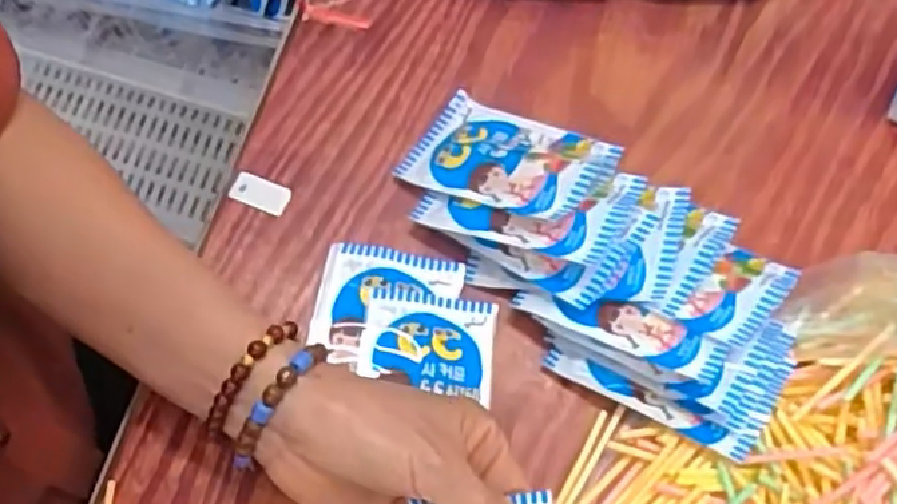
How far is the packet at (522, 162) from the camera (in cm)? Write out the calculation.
Edges: (423, 134), (592, 193)
Real size ≈ 9.5 cm
Size in pixels = sqrt((592 - 423)^2 + (193 - 134)^2) = 179 px
Focal length ≈ 830 px
Distance from the camera = focal length * real size / size in pixels = 830 * 9.5 / 179 = 44.1 cm
